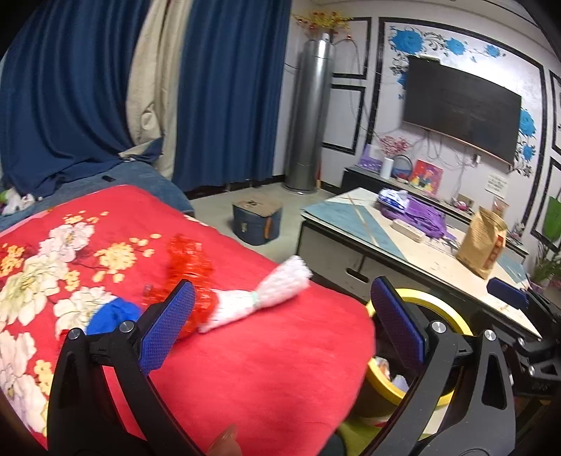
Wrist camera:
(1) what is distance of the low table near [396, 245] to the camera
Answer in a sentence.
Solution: It's about 73.3 cm away.
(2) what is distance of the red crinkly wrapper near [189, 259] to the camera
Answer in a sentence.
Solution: It's about 23.0 cm away.
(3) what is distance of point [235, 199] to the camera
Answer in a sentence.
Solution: It's about 204.0 cm away.
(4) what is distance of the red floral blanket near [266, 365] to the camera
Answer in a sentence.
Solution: It's about 17.6 cm away.
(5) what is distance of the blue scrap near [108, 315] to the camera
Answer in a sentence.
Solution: It's about 14.6 cm away.
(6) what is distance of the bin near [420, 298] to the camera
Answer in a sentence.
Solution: It's about 37.1 cm away.
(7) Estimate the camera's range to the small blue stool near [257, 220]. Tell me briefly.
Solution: Close to 131.5 cm.
